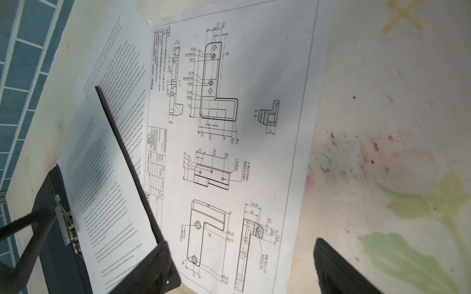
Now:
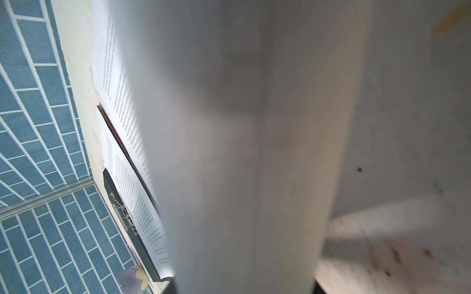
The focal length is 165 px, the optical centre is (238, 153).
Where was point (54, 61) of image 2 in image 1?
[42, 44]
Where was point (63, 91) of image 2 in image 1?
[33, 75]
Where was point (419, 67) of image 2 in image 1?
[377, 45]
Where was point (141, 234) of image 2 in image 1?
[87, 250]
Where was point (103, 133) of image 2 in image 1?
[85, 118]
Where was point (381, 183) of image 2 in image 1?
[365, 103]
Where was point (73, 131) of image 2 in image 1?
[15, 124]
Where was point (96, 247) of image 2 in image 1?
out of view
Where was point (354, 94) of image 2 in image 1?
[351, 58]
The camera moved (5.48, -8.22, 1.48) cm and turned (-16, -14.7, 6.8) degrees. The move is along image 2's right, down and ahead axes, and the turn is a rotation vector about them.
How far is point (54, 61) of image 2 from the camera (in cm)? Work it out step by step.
In image 1: (42, 44)
Lens distortion: small, but non-square pixels can throw off triangulation
Depth by eye ≈ 35.8 cm
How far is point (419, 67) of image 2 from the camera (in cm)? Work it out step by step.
In image 1: (377, 45)
Lens distortion: small, but non-square pixels can throw off triangulation
Depth by eye ≈ 4.6 cm
